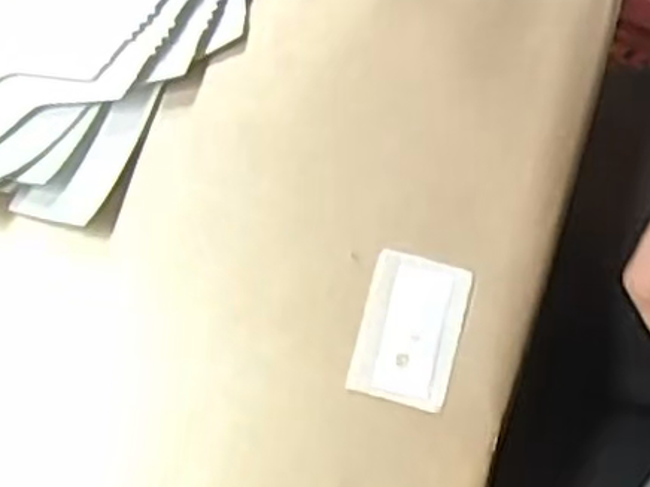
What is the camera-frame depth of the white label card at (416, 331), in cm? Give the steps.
Opposite edges: (428, 259), (392, 402)
Actual size parallel to the image plane ≈ 5.5 cm
Size in the image = sqrt((428 - 392)^2 + (402 - 259)^2) = 147 px
Focal length ≈ 960 px
Depth = focal length * actual size / size in the image = 960 * 5.5 / 147 = 35.9 cm
